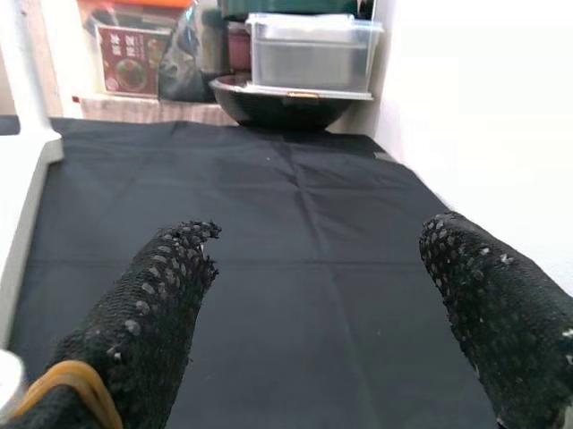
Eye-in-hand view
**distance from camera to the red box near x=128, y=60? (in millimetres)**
989 millimetres

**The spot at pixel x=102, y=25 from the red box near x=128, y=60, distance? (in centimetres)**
10.2 centimetres

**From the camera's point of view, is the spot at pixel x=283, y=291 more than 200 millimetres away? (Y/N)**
Y

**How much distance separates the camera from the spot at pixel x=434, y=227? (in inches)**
3.7 inches

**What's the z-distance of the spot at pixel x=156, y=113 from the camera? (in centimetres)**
101.2 centimetres

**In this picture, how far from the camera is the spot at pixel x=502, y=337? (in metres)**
0.068 metres

